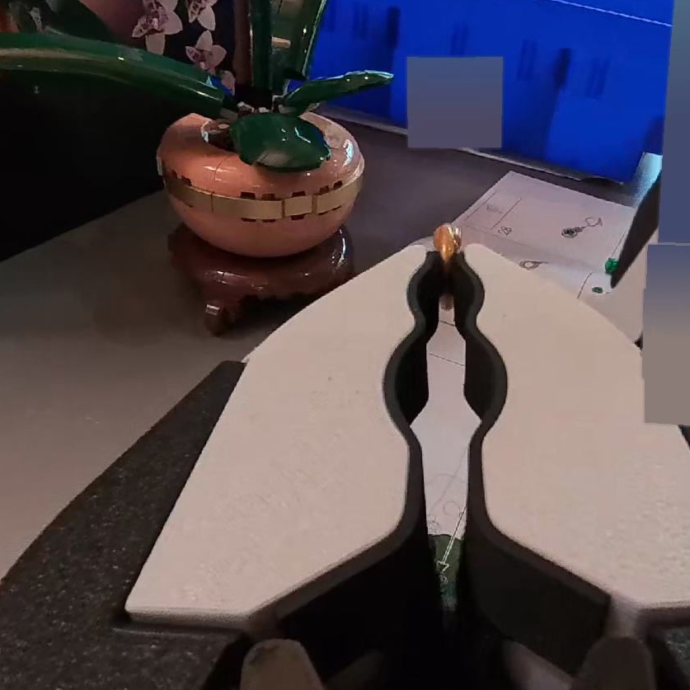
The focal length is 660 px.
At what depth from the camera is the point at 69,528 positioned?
0.260 ft

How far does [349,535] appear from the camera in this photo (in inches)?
2.89

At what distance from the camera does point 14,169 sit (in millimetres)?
307

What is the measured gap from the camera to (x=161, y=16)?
332 mm

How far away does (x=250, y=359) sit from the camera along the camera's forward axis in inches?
3.95

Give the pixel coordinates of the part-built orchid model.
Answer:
(262,184)

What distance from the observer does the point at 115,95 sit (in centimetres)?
33.2

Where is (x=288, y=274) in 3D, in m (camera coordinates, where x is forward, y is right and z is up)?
(0.281, -0.021, 0.031)

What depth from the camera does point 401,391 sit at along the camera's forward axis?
0.310ft

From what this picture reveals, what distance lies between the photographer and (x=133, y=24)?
12.71 inches

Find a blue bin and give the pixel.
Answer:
(512,38)
